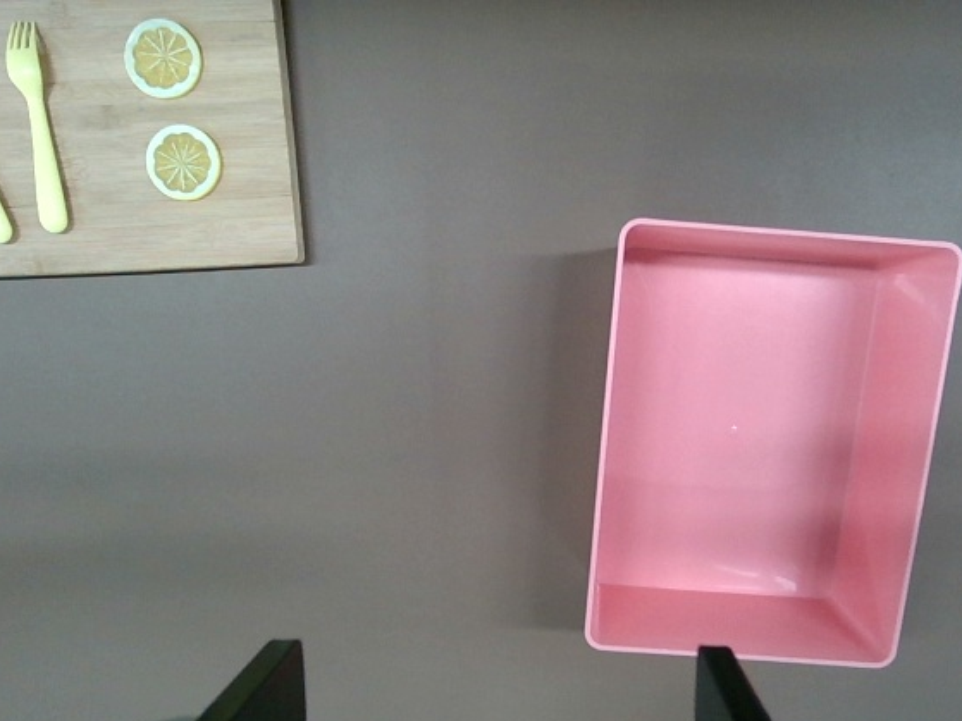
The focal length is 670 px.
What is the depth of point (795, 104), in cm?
53.8
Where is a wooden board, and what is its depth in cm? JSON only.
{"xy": [129, 228], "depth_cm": 55.3}
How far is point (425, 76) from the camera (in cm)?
53.8
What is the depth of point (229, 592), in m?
0.61
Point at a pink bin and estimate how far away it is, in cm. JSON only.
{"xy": [777, 369], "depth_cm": 57.5}
